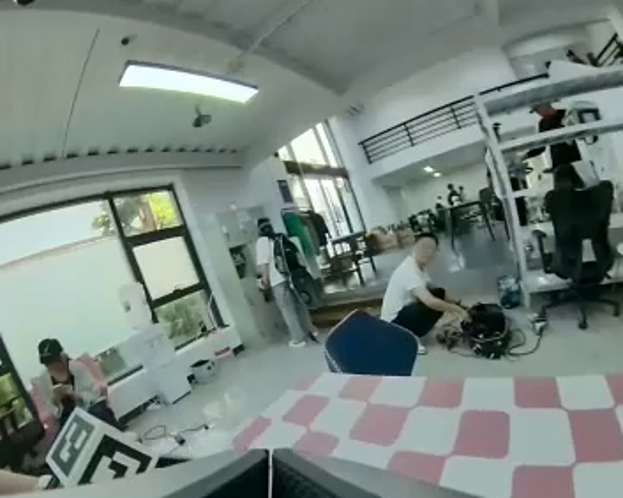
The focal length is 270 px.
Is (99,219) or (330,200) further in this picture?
(330,200)

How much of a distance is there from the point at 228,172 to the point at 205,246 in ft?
4.750

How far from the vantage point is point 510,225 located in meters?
2.672

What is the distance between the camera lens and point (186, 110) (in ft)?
8.852

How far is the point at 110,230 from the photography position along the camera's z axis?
9.198 ft

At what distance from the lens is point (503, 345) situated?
1.644 metres

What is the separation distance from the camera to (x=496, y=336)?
1.714m

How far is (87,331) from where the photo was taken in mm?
2244

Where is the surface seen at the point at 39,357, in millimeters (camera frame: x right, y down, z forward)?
(-1940, 654, 1210)

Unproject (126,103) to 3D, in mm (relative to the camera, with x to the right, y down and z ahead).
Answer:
(-1627, -1461, 2100)

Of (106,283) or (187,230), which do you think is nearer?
(106,283)

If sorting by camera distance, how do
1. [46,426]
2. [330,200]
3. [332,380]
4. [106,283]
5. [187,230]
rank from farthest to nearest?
[330,200] → [187,230] → [106,283] → [46,426] → [332,380]

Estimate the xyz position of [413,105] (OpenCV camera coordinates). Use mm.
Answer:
(2608, -3714, 6664)

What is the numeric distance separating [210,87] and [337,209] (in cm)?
424.8

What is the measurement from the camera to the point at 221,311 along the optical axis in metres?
3.524

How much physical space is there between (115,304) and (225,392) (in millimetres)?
1739

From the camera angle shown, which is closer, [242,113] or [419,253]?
[419,253]

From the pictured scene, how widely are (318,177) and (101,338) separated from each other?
508.4 cm

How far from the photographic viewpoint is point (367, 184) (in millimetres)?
6592

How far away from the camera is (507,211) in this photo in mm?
2694

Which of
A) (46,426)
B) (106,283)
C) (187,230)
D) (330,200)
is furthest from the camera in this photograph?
(330,200)

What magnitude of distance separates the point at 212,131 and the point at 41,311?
2.996 meters

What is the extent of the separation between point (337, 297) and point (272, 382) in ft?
6.097
